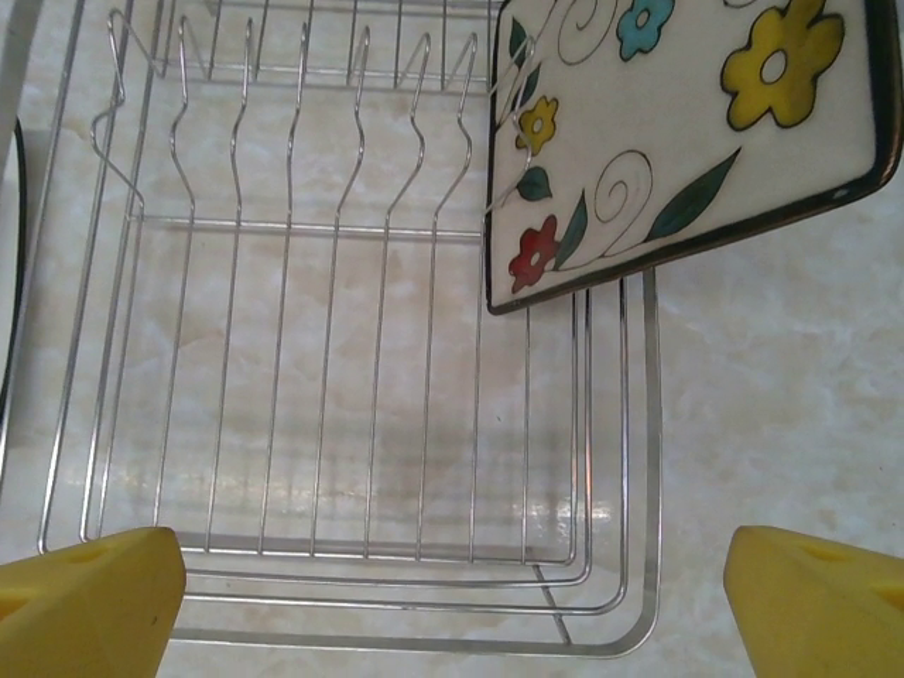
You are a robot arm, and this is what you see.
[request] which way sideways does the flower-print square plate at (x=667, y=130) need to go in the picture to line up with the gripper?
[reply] Left
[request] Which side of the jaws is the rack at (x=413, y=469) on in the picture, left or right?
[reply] Left
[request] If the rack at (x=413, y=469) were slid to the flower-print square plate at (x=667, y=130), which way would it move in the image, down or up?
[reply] Up
